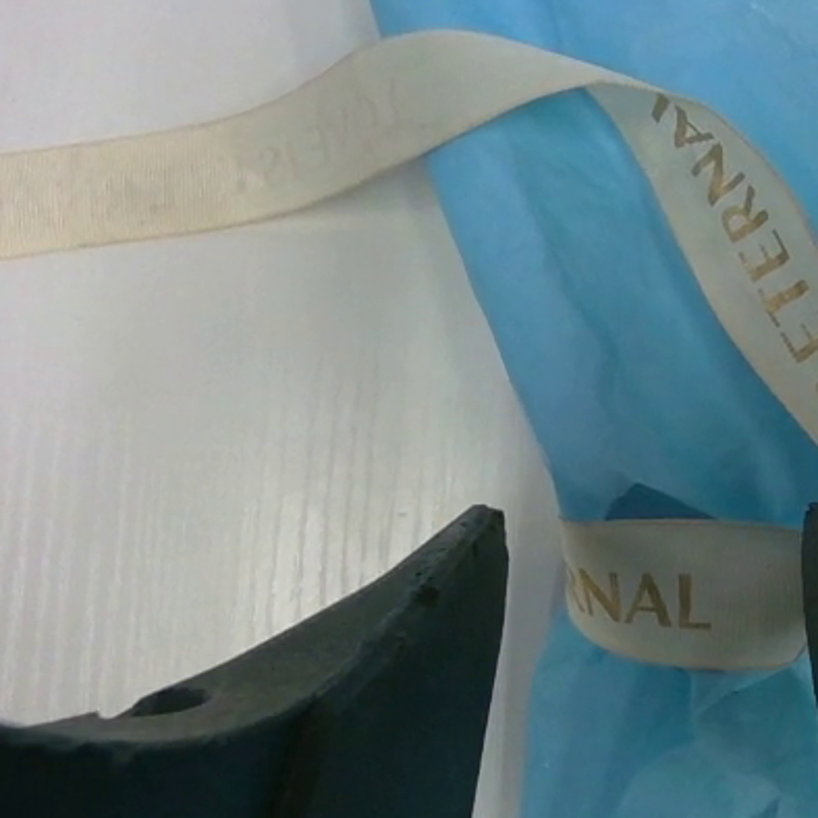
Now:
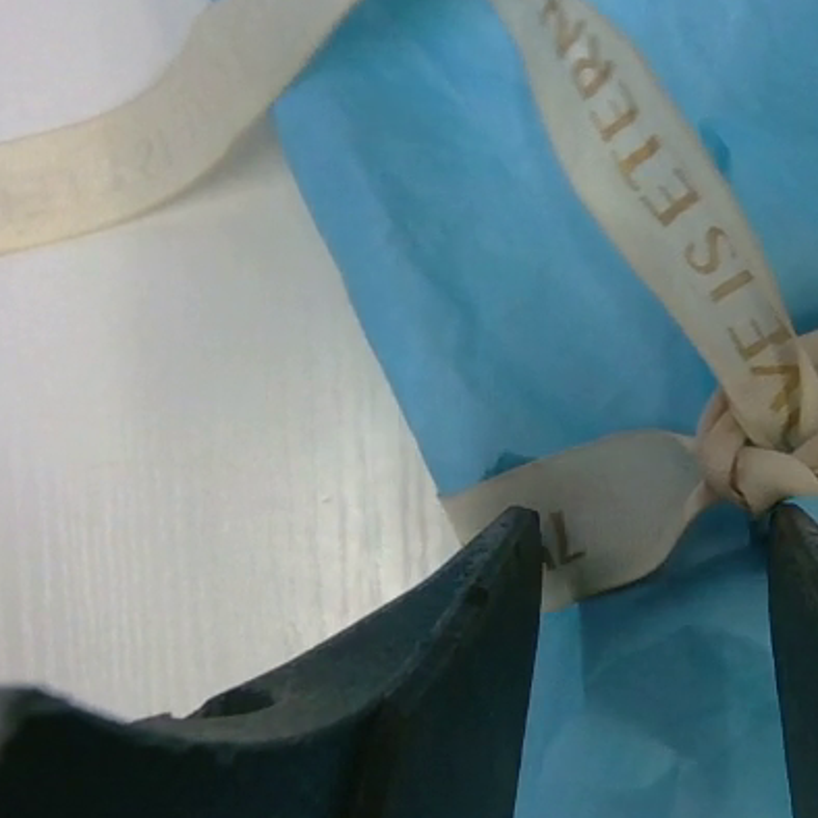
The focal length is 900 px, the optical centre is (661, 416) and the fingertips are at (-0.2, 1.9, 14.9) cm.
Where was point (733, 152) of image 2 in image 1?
out of view
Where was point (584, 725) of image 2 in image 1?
[672, 754]
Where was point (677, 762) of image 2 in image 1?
[777, 798]
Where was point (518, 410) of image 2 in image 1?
[653, 447]
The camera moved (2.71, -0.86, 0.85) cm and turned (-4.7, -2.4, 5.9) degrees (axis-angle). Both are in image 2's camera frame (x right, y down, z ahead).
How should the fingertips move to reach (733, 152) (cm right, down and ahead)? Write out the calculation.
Same point in image 1: out of view, so can't triangulate
Depth by eye: about 15.8 cm
Right of the camera = (x - centre x) * depth / focal length = (733 - 661) * 15.8 / 900 = 1.3 cm
Down from the camera = (y - centre y) * depth / focal length = (152 - 416) * 15.8 / 900 = -4.6 cm
From the fingertips = (right, down, depth) - fingertips = (1.3, -4.6, 15.8) - (-0.2, 1.9, 14.9) = (1.5, -6.5, 0.9) cm
Between the fingers? no
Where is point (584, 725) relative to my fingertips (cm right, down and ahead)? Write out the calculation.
Same point in image 1: (672, 754)
Lens distortion: small
Without the rotation = (672, 754) rotated by (4.7, 2.4, -5.9) degrees = (739, 668)
Shift in x = 739 - 584 = 155 px
Pixels from centre = 739 - 661 = 78 px
Depth = (focal length * move right - pixels from centre * move ahead) / shift = (900 * 2.71 - 78 * 0.85) / 155 = (2439 - 66.3) / 155 = 2372.7 / 155 = 15.3 cm
Right of the camera = (x - centre x) * depth / focal length = (584 - 661) * 15.3 / 900 = -1.3 cm
Down from the camera = (y - centre y) * depth / focal length = (725 - 416) * 15.3 / 900 = 5.3 cm
From the fingertips = (right, down, depth) - fingertips = (-1.3, 5.3, 15.3) - (-0.2, 1.9, 14.9) = (-1.1, 3.4, 0.4) cm
Between the fingers? no
